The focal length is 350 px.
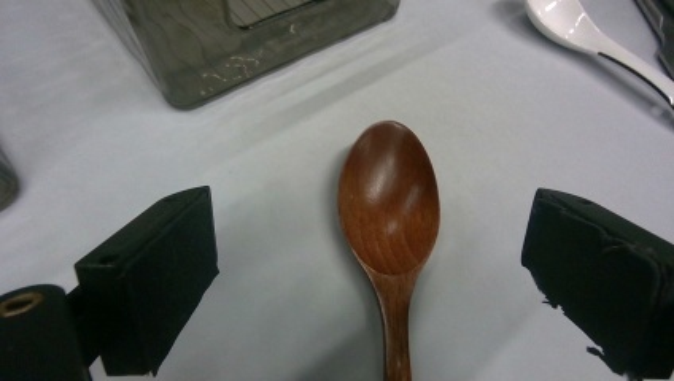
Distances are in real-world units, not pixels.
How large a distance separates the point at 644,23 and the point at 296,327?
1.029 feet

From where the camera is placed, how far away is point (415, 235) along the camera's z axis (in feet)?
0.45

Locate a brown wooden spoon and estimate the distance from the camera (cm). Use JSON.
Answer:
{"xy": [388, 199], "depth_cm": 14.0}

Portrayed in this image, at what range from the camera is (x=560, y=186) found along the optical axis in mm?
170

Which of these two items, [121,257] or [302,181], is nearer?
[121,257]

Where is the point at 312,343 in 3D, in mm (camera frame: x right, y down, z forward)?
(-9, 55, 124)

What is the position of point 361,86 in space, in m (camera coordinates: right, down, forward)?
(0.013, -0.057, 0.186)

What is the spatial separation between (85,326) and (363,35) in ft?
0.64

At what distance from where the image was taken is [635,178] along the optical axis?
0.18 m

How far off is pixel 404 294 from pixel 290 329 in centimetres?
4.4

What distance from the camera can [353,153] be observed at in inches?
5.75

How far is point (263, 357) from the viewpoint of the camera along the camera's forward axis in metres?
0.12

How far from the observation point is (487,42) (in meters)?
0.22

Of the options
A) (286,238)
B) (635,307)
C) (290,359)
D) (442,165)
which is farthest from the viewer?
(442,165)

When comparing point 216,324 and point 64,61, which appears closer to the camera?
point 216,324

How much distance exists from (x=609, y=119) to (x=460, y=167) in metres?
0.10

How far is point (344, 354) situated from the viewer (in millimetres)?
123

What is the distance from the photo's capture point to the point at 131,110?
16.3cm
